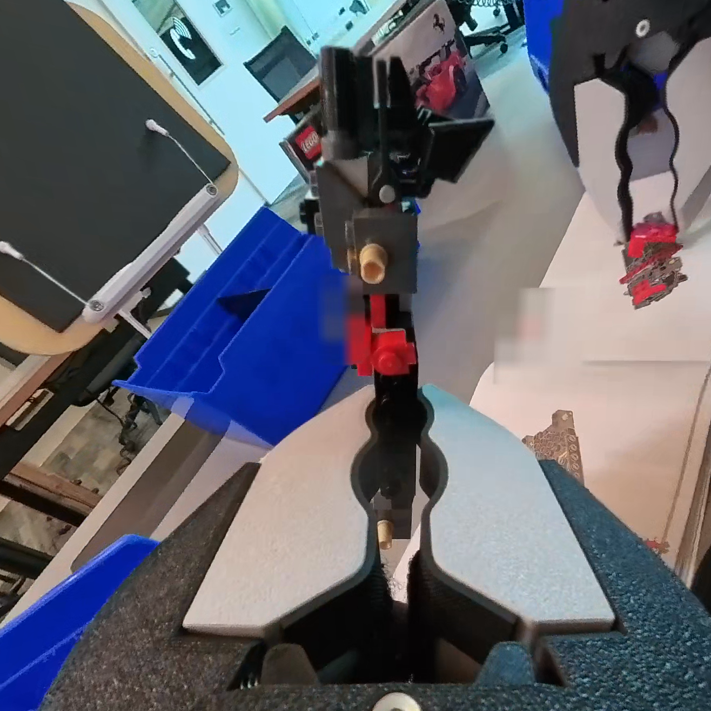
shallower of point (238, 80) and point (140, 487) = point (140, 487)
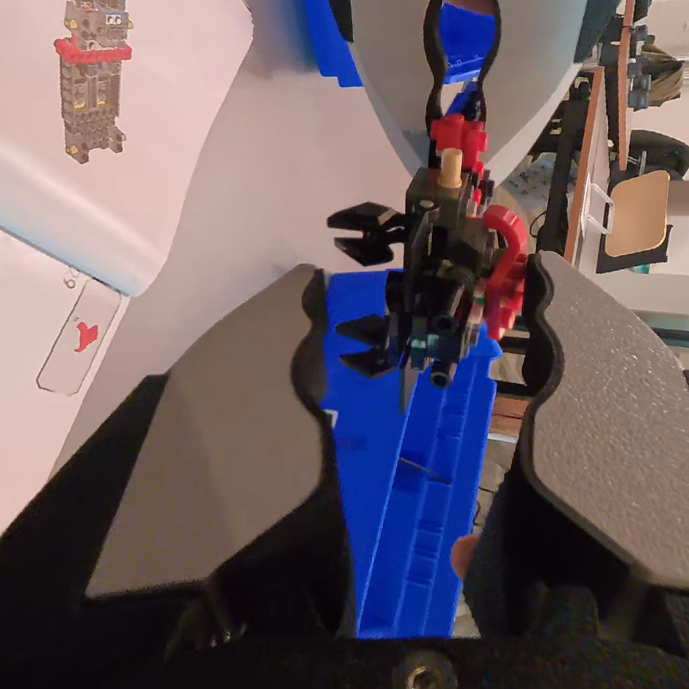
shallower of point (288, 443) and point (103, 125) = point (288, 443)
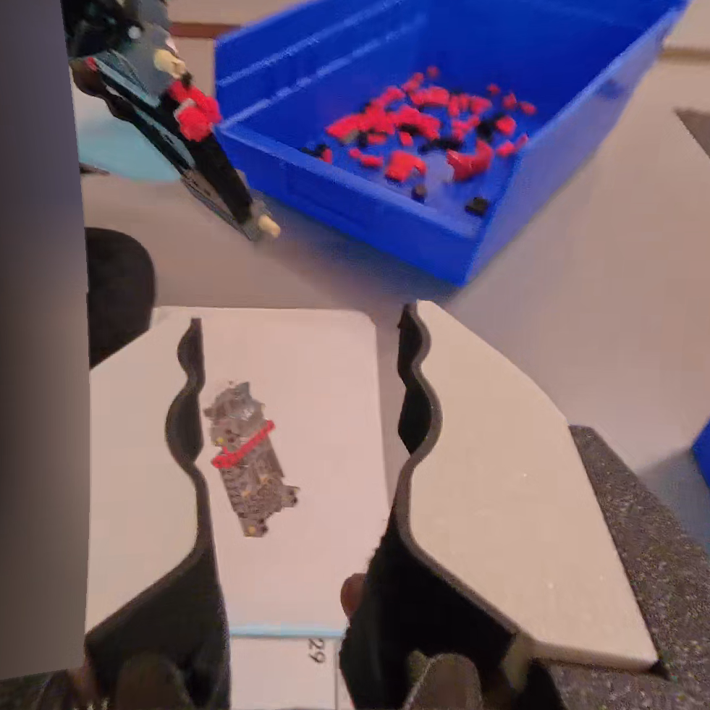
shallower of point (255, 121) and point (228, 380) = point (228, 380)
